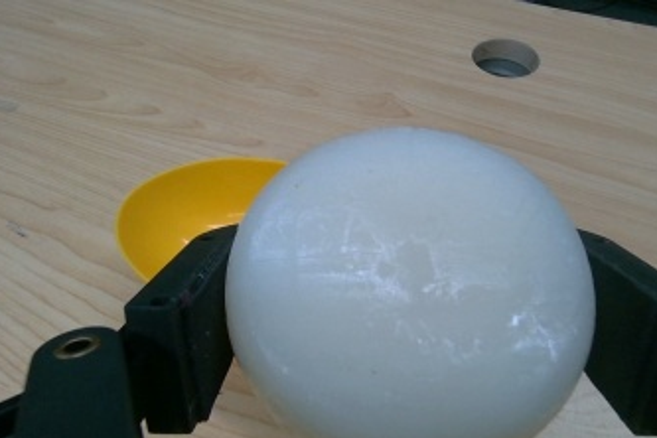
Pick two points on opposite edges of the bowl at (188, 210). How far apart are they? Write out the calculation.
True size ~ 6.8 cm
Opposite edges: (120, 248), (259, 158)
Size in pixels = sqrt((259 - 120)**2 + (248 - 158)**2) = 166 px
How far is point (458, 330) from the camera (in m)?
0.07
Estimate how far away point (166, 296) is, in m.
0.07
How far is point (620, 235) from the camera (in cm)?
23.0
